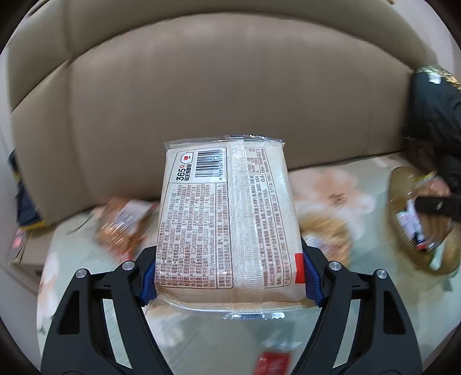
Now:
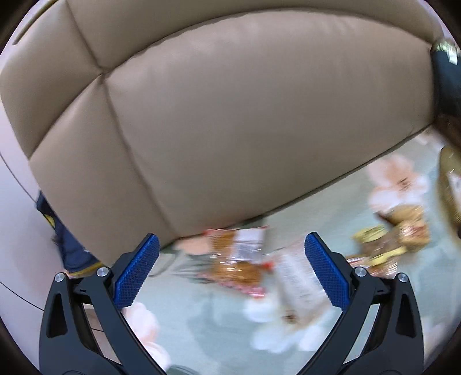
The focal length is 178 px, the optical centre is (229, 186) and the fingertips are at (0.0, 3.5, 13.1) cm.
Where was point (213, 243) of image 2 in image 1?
[109, 208]
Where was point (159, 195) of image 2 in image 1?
[84, 164]
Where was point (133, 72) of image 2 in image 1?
[87, 62]
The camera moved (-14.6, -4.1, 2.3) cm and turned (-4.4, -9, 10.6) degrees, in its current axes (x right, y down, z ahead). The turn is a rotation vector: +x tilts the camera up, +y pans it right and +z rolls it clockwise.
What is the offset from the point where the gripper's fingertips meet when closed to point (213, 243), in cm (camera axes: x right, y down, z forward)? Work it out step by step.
Match in image 1: (109, 208)
Lens distortion: too large to triangulate
Depth ≈ 29.7 cm
Right of the camera ≈ -2.7 cm
Down from the camera ≈ 9.7 cm
From the fingertips = (right, down, depth) − fingertips = (-2.7, 9.7, 29.7) − (0.0, 3.5, 13.1) = (-2.7, 6.2, 16.6) cm
If I closed now, would that point be between the fingertips? no
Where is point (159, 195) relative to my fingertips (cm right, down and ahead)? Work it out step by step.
Match in image 1: (84, 164)
Lens distortion: too large to triangulate
Depth ≈ 29.3 cm
Right of the camera ≈ -12.1 cm
Down from the camera ≈ 1.5 cm
From the fingertips = (right, down, depth) − fingertips = (-12.1, 1.5, 29.3) − (0.0, 3.5, 13.1) = (-12.1, -2.0, 16.2) cm
If I closed now, would that point be between the fingertips? no
